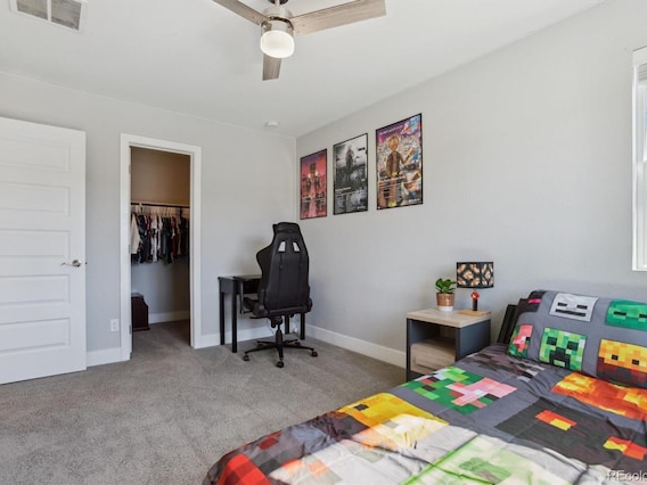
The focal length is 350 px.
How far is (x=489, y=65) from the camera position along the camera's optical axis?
8.50ft

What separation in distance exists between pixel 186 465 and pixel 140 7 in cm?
258

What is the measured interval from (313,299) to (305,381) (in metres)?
1.49

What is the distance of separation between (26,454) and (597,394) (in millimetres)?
2744

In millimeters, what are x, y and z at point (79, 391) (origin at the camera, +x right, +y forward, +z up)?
(-1875, 2630, -1139)

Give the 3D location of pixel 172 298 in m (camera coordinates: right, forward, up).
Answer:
(-2.34, 5.33, -0.87)

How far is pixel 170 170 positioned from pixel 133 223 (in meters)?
1.10

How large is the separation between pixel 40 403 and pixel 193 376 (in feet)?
3.40

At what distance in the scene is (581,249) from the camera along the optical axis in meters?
2.11

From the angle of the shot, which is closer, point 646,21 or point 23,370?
point 646,21

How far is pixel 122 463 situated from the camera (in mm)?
1745

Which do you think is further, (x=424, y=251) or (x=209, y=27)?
(x=424, y=251)

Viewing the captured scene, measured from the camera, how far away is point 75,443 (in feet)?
6.30

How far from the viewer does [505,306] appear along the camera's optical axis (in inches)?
97.2

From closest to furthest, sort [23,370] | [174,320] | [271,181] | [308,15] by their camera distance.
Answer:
[308,15]
[23,370]
[271,181]
[174,320]

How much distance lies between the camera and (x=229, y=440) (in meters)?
1.99

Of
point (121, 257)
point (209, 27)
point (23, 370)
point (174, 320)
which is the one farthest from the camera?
point (174, 320)

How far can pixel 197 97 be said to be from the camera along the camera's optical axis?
131 inches

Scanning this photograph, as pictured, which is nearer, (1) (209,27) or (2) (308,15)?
(2) (308,15)

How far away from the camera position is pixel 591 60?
6.87 feet

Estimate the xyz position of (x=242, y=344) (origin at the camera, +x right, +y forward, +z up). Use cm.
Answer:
(-94, 398, -117)

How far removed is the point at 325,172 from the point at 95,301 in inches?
107

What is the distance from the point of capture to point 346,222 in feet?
12.5
